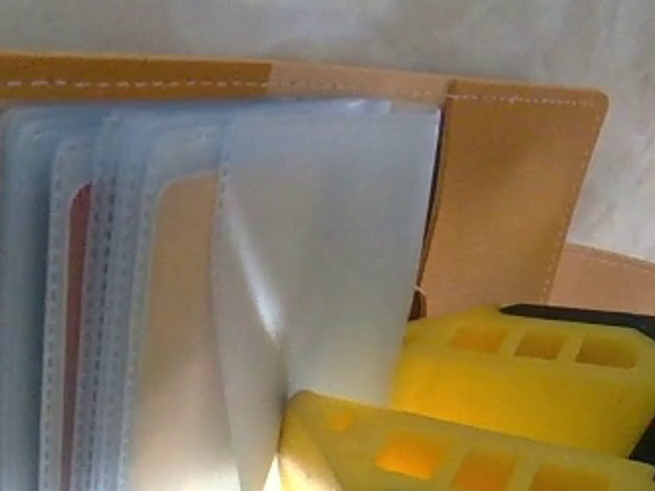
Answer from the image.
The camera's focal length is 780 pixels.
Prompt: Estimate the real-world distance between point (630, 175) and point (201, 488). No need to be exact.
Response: 7 in

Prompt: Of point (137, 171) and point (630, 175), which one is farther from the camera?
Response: point (630, 175)

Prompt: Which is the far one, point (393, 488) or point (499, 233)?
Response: point (499, 233)

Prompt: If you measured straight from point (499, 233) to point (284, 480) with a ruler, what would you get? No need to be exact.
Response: 3 in

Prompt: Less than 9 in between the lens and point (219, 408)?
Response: yes

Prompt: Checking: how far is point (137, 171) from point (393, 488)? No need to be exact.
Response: 2 in

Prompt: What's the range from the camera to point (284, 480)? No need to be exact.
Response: 5 in

